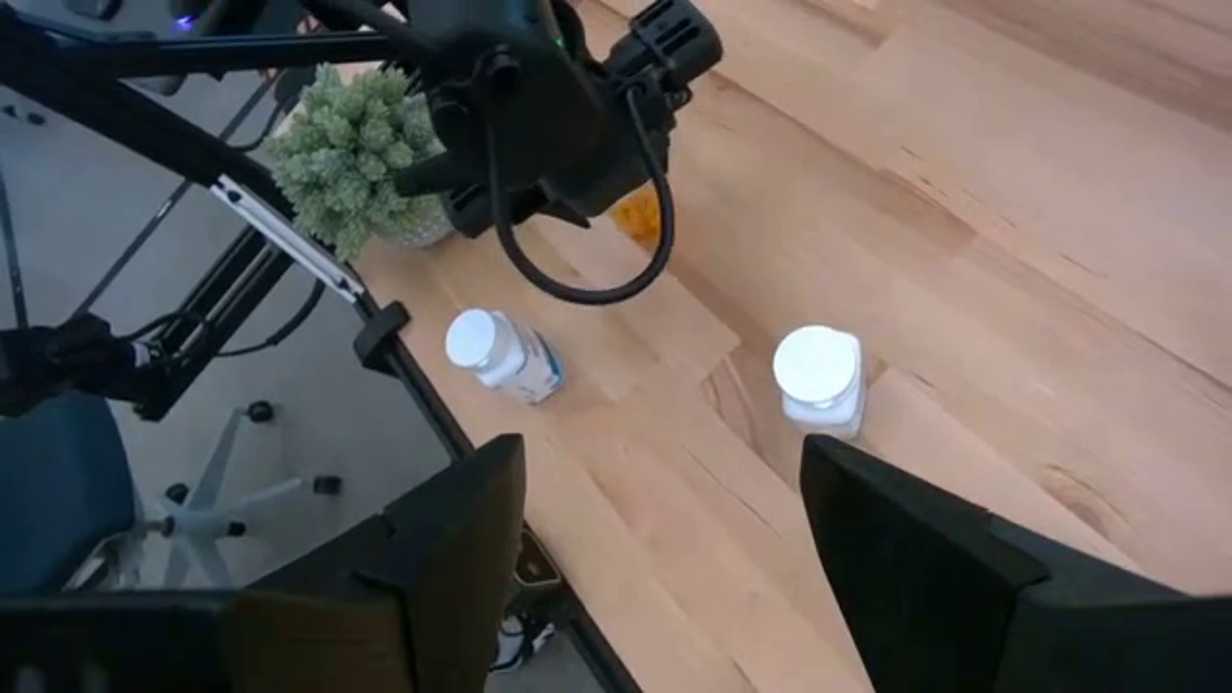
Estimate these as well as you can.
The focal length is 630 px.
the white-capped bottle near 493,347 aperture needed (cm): 4
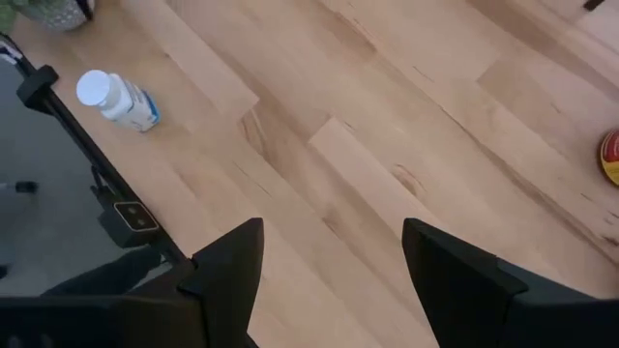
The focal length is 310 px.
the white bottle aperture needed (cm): 5
